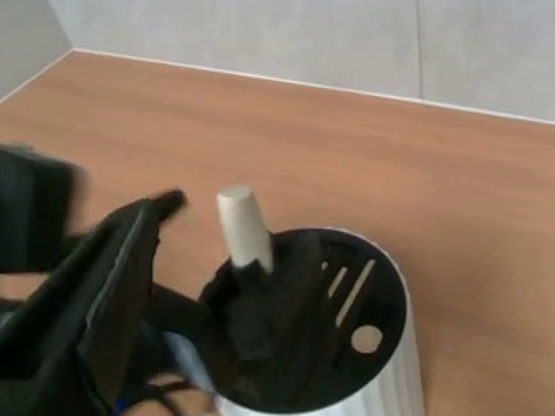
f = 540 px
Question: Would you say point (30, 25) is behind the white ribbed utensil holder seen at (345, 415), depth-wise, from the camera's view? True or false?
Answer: True.

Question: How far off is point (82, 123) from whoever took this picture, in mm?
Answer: 1051mm.

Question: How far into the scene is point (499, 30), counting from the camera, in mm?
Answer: 684mm.

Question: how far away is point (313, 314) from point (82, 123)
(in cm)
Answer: 81.9cm.

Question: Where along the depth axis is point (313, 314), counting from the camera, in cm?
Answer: 36.9cm.

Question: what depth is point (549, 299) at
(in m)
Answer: 0.548m.

